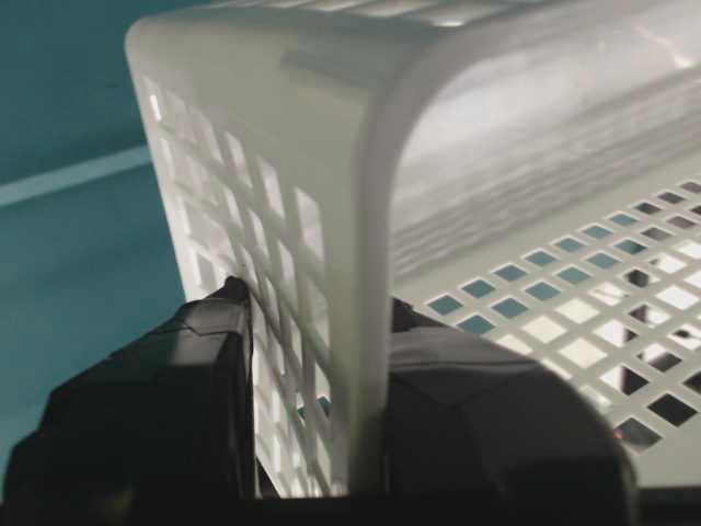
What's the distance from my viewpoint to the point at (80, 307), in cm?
47.8 cm from the camera.
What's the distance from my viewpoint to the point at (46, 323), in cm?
46.9 cm from the camera.
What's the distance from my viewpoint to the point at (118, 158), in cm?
45.7 cm from the camera.
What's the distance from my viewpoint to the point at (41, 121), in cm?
42.3 cm from the camera.
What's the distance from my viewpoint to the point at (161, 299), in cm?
51.0 cm from the camera.
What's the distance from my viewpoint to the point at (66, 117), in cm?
43.0 cm from the camera.
